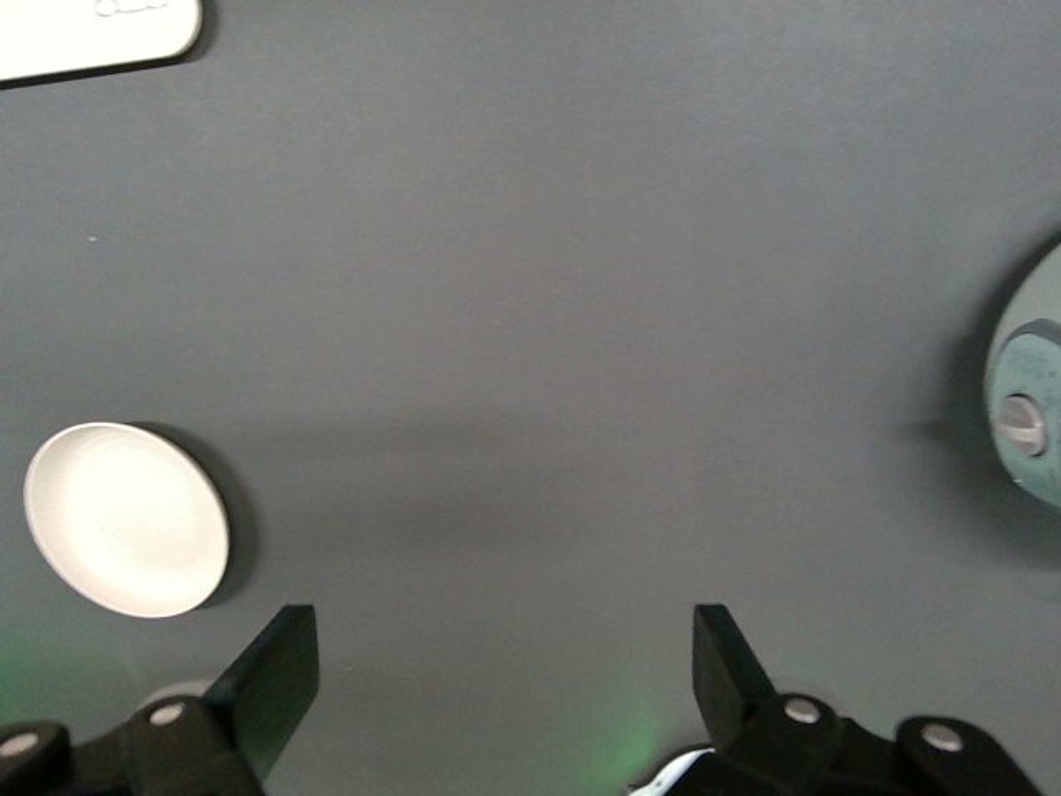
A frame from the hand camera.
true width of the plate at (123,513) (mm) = 197
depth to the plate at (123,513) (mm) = 613
